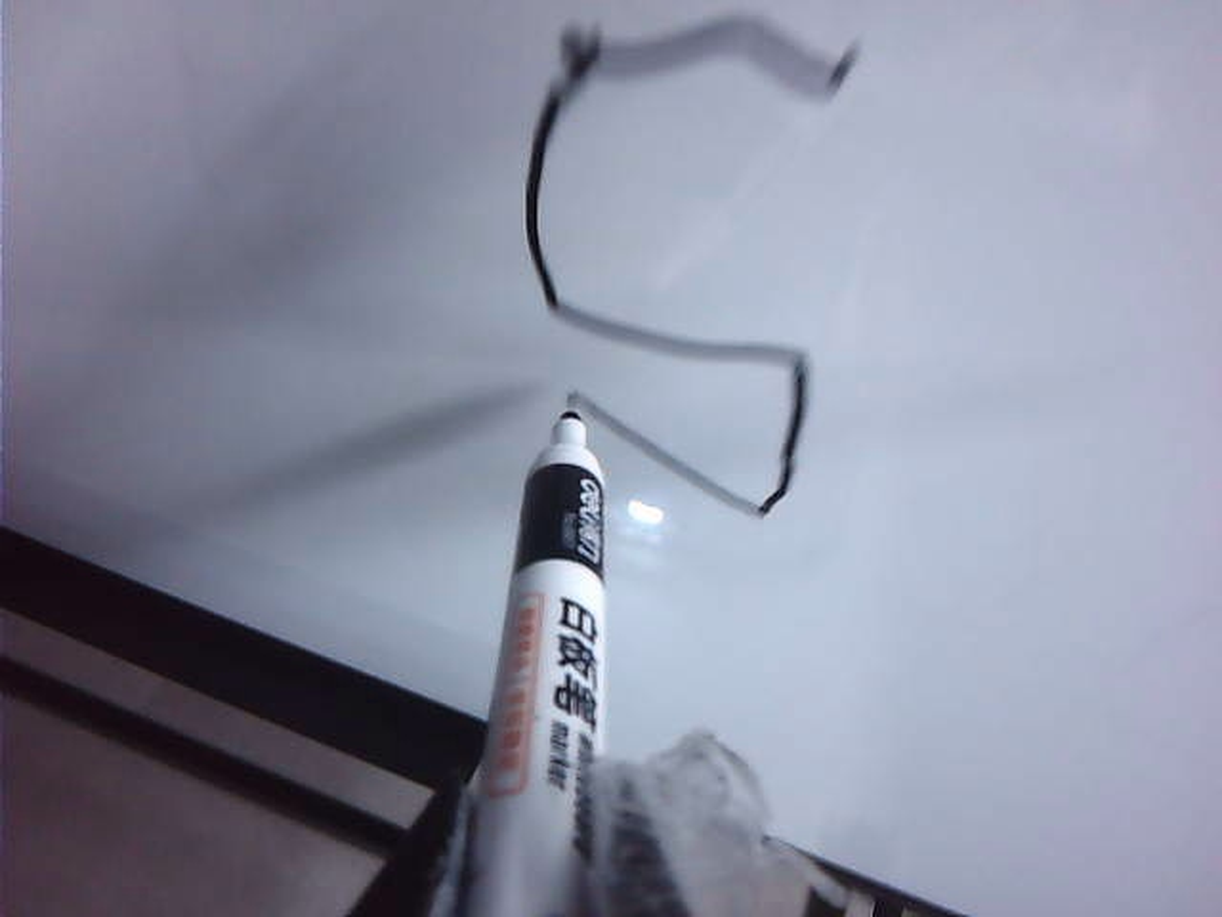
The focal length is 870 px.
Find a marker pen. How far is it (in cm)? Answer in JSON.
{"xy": [545, 721], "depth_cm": 10.2}
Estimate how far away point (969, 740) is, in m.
0.272
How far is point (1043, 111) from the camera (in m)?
0.127
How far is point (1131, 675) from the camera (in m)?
0.220
